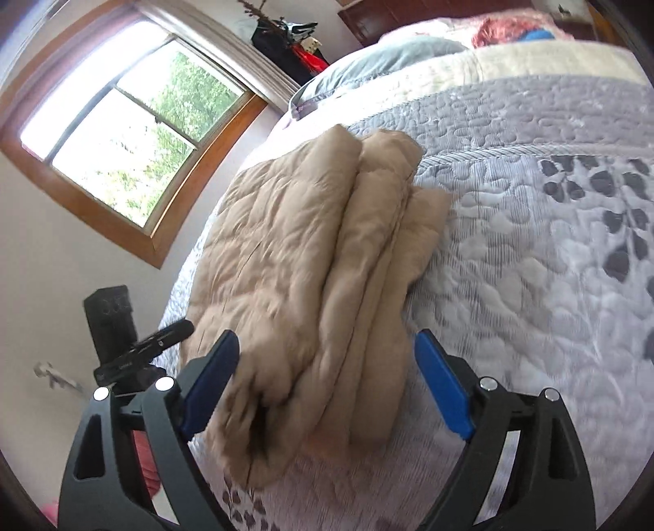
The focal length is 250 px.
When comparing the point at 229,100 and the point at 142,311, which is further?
the point at 229,100

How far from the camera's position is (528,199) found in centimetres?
12.6

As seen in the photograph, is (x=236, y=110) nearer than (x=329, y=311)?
No

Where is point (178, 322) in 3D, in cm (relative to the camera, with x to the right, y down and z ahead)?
(-11.7, 4.2, 16.6)

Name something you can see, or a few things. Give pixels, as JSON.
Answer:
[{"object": "window", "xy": [123, 123]}]

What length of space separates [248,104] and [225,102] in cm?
22.0

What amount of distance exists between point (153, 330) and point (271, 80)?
1.863m

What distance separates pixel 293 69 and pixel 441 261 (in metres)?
2.221

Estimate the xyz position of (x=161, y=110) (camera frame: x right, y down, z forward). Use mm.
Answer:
(-1137, -1077, 1170)

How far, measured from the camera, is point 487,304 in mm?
123

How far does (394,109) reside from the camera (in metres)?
0.296

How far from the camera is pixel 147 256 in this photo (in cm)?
111.6

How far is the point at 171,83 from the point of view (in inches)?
46.62

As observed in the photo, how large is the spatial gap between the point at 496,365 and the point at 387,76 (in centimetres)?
55.0

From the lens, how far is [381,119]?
0.980 feet

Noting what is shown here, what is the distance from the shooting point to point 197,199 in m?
1.318

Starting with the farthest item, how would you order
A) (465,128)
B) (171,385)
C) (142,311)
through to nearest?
1. (142,311)
2. (465,128)
3. (171,385)

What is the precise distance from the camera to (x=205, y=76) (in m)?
1.365
